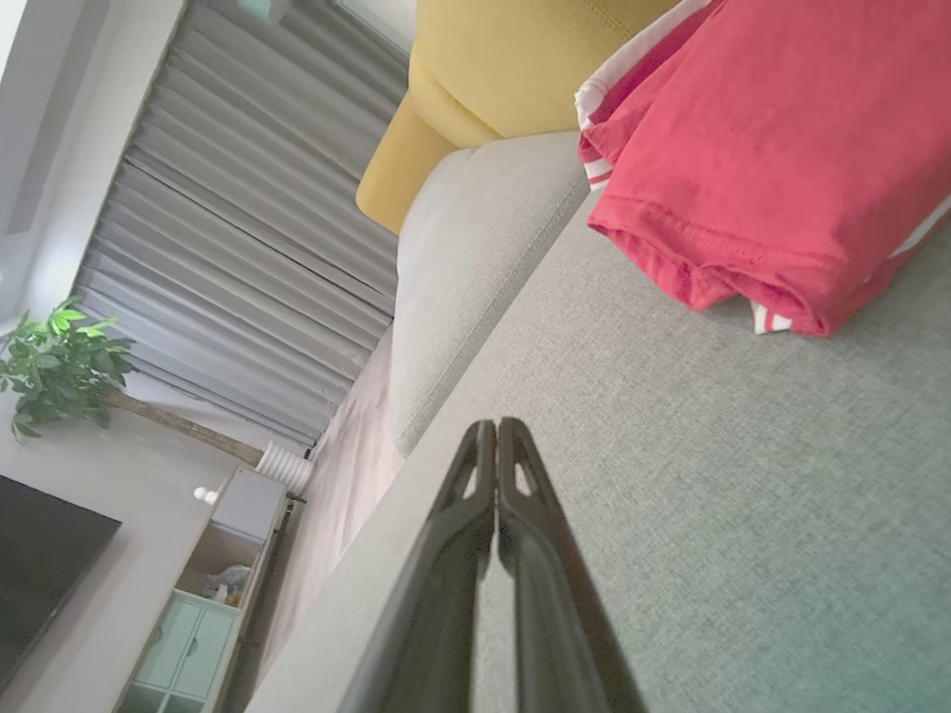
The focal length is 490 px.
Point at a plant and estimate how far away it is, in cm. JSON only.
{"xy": [61, 365], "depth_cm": 268.5}
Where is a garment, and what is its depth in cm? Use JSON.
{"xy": [807, 149], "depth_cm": 15.4}
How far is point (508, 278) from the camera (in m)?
0.635
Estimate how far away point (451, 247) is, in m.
0.852
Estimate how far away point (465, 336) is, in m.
0.664
